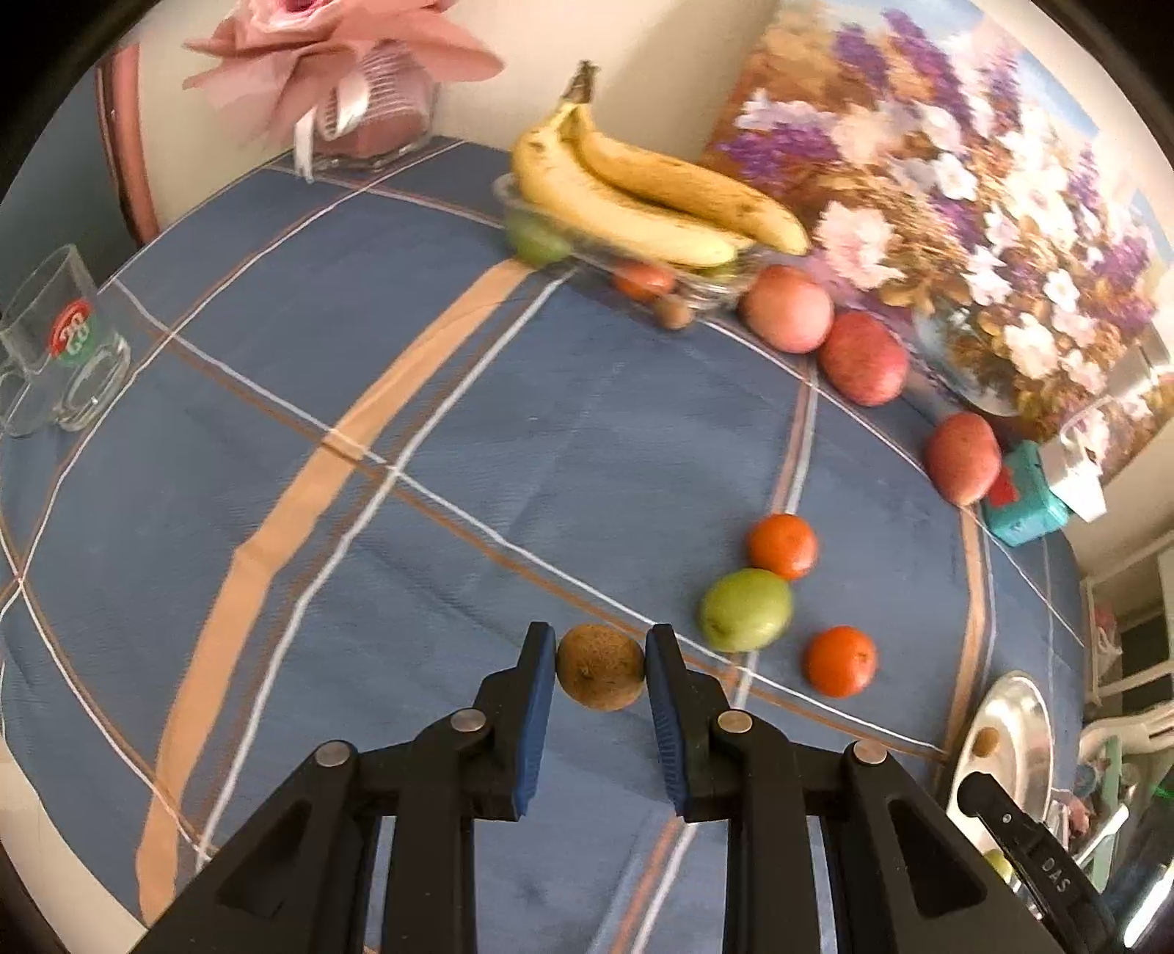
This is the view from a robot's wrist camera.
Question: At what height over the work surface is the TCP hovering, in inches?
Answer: 2.6 inches

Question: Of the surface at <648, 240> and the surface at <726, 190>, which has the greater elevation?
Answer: the surface at <726, 190>

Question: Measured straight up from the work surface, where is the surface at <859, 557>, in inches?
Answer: 0.0 inches

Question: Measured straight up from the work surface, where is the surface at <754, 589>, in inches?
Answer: 1.2 inches

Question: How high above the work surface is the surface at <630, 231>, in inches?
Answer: 2.2 inches

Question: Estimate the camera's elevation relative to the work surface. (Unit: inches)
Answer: 7.7 inches

